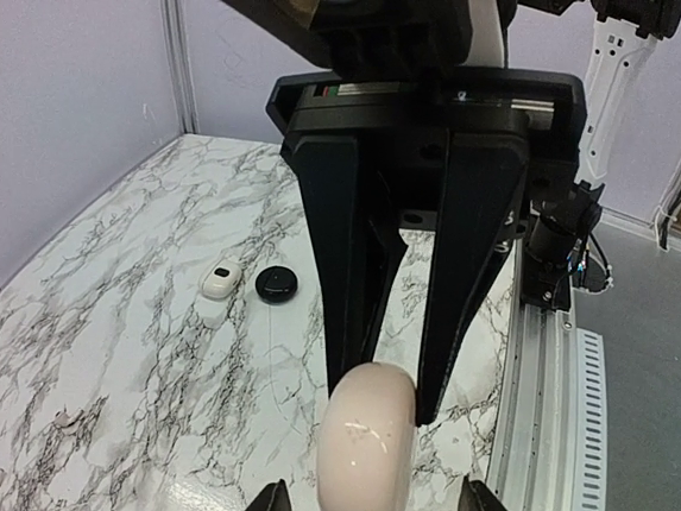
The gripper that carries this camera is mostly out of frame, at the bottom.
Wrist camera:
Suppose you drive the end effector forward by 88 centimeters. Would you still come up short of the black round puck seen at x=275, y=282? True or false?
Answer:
False.
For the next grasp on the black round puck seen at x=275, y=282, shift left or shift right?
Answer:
Left.
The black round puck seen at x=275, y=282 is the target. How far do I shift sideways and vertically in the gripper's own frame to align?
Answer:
11.2 centimeters to the left, 9.0 centimeters down.
